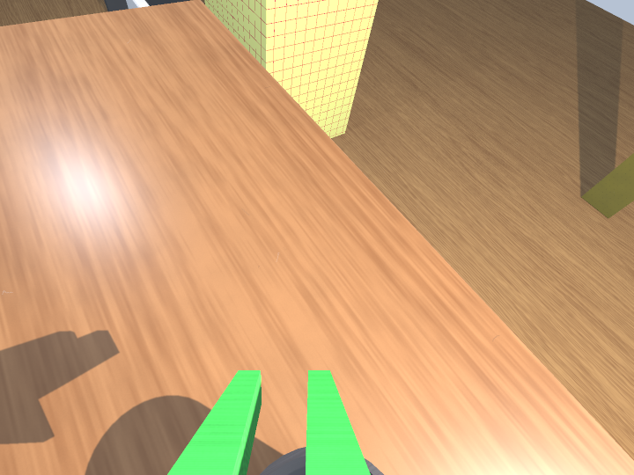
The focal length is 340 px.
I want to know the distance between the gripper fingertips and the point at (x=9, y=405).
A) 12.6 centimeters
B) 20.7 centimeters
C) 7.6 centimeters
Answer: B
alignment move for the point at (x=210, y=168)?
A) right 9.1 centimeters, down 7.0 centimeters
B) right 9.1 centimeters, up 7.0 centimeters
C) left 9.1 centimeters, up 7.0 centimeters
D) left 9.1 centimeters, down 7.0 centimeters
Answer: C
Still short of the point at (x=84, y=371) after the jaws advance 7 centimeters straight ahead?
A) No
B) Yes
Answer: B
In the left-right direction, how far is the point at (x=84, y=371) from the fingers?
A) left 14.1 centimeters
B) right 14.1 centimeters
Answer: A
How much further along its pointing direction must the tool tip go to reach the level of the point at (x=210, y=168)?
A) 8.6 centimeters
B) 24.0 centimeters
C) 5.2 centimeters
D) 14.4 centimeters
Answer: B
